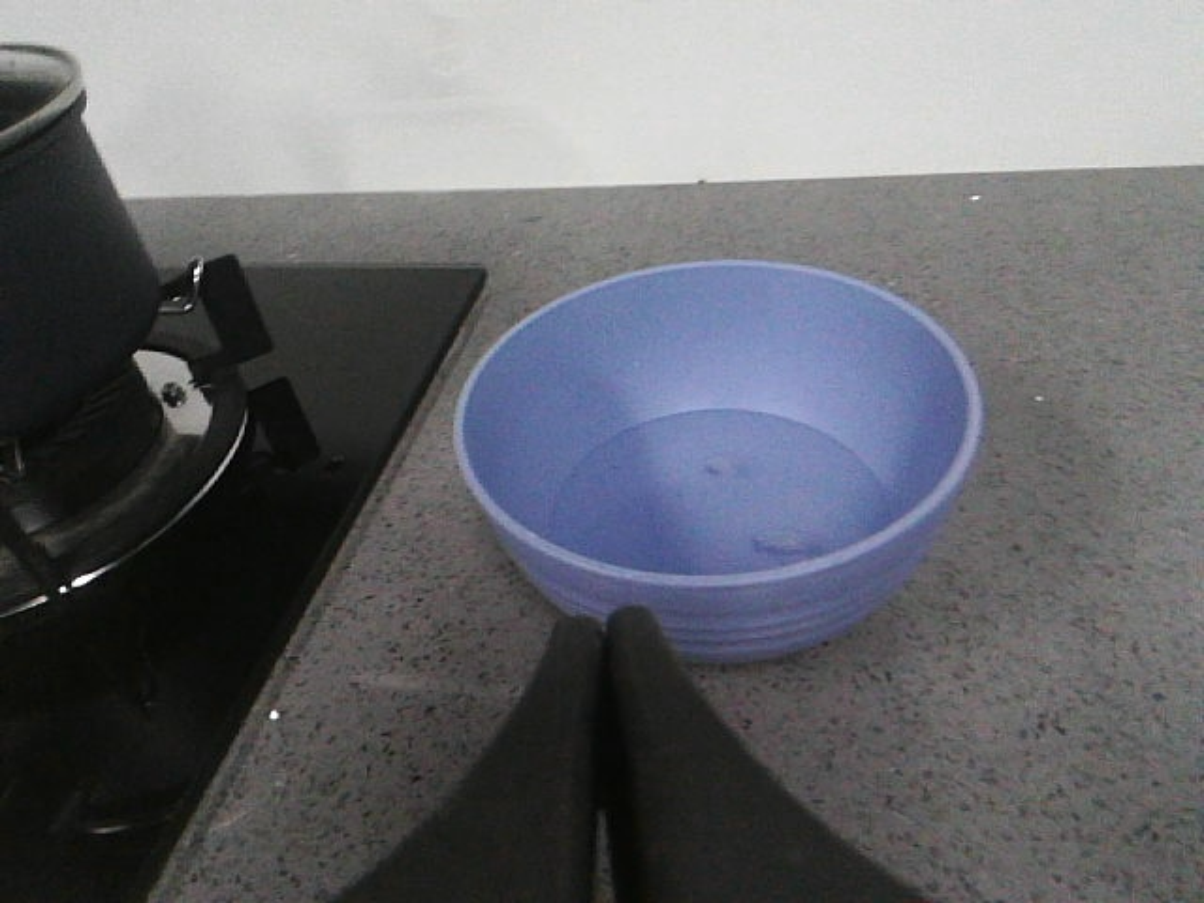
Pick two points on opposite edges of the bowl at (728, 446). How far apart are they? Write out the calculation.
True size ≈ 14.4 cm
Opposite edges: (480, 359), (936, 530)
Apparent size = √((936 - 480)² + (530 - 359)²) = 487 px
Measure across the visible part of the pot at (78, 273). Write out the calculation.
True size ≈ 11.4 cm
Opposite edges: (79, 70), (79, 399)
Apparent size = 399 - 70 = 329 px
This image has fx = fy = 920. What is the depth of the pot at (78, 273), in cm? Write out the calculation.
Depth = focal length · true size / apparent size = 920 · 11.4 / 329 = 31.9 cm
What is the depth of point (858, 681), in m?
0.268
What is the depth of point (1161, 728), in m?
0.248
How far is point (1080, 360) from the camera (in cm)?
37.2
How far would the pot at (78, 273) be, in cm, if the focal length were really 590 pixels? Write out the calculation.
Depth = focal length · true size / apparent size = 590 · 11.4 / 329 = 20.4 cm
